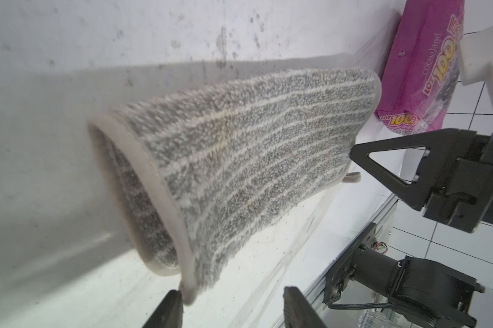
> Quick check: fingertips to the purple snack packet, along the approach axis, how far, in cm?
about 20.7 centimetres
> The gripper should point straight at the purple snack packet. How far must it move in each in-plane direction, in cm?
right by 23.1 centimetres, up by 8.1 centimetres
